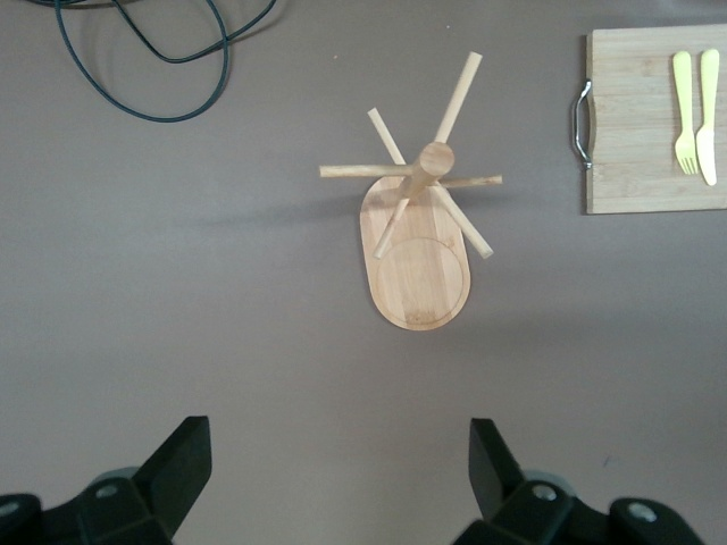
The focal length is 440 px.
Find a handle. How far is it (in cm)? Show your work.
Position in the image: (708, 102)
Opposite edges: (710, 49), (710, 127)
Apparent size = 127 - 49 = 78 px
Actual size: about 9.9 cm
Depth = focal length * actual size / apparent size = 440 * 9.9 / 78 = 55.8 cm
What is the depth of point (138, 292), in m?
0.613
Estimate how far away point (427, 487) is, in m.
0.640
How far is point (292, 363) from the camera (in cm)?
62.3
